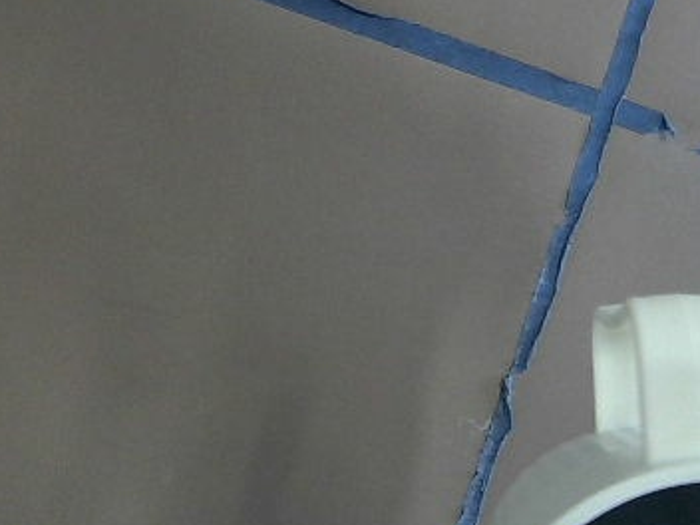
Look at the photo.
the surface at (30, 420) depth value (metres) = 0.32
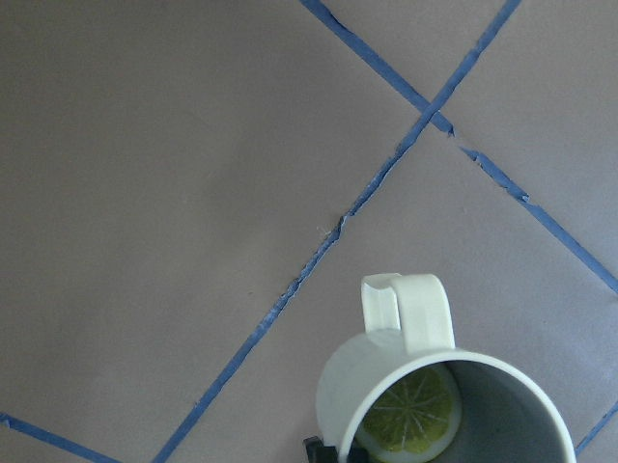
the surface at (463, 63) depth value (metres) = 0.35
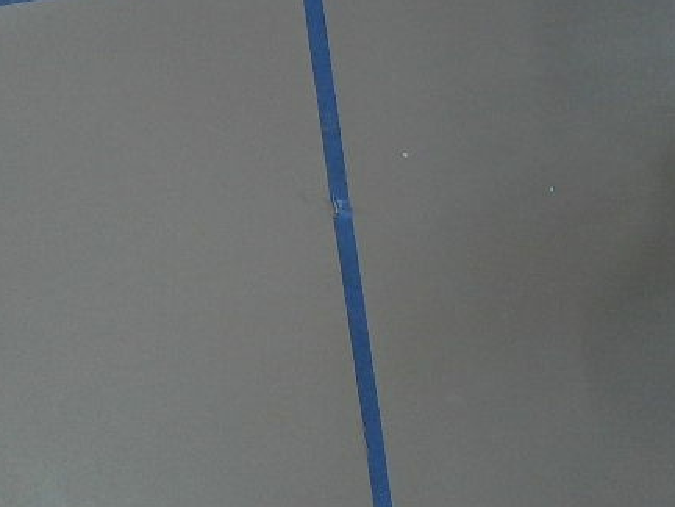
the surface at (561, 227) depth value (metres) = 0.39
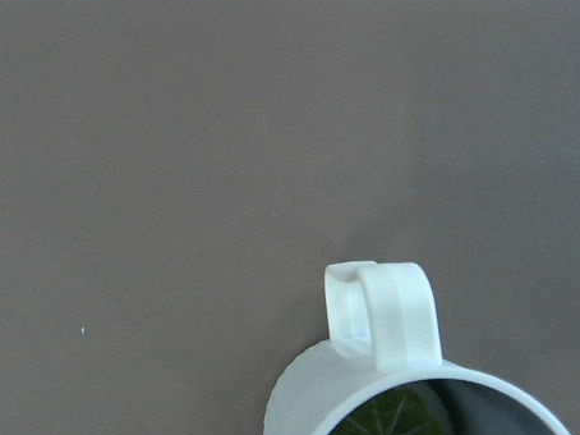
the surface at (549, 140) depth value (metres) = 0.26
